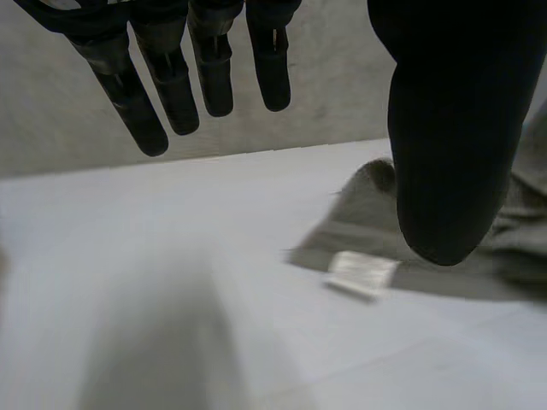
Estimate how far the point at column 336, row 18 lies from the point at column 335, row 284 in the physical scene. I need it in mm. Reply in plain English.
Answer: I get 573 mm.
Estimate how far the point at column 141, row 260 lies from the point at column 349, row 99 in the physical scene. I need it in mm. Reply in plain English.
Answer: I get 580 mm.
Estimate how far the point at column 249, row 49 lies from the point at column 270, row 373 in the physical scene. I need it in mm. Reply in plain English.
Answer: I get 577 mm.
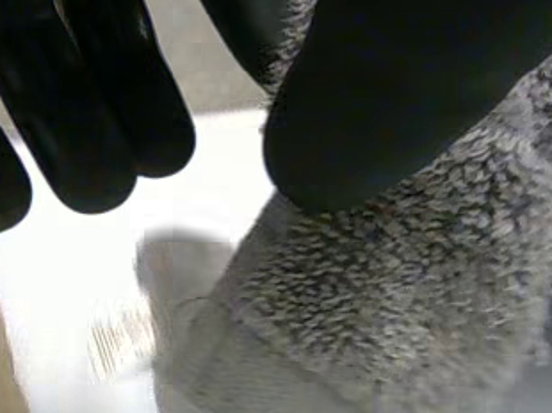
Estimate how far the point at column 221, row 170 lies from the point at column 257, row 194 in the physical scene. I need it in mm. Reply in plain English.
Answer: I get 60 mm.
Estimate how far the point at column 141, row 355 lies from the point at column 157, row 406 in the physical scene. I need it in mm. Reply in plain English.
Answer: I get 41 mm.
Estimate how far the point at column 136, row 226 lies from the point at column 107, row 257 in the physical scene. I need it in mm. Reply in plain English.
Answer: I get 46 mm.
